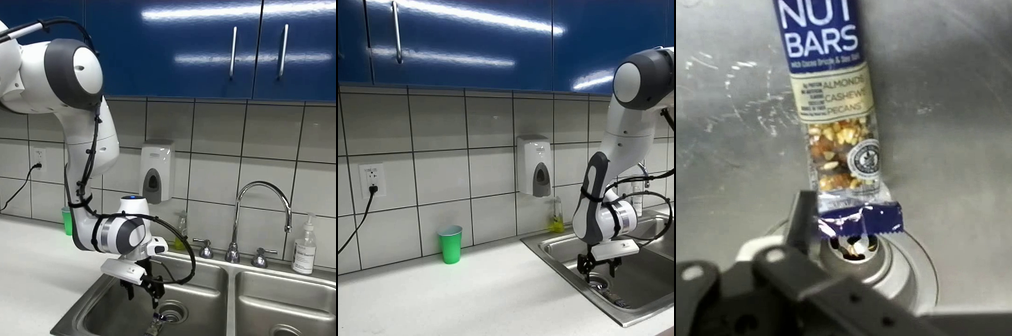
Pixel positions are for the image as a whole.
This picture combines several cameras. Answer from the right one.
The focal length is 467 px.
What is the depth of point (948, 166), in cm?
24.0
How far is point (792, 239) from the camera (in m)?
0.122
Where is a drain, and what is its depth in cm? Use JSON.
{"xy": [899, 273], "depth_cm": 29.3}
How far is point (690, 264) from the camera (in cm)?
11.0
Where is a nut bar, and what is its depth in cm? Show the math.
Location: (827, 75)
Edge pixels: (791, 87), (868, 69)
Apparent span = sqrt((868 - 791)**2 + (87 - 69)**2) = 79 px
True span ~ 3.6 cm
Distance from the camera = focal length * true span / apparent span = 467 * 3.6 / 79 = 21.3 cm
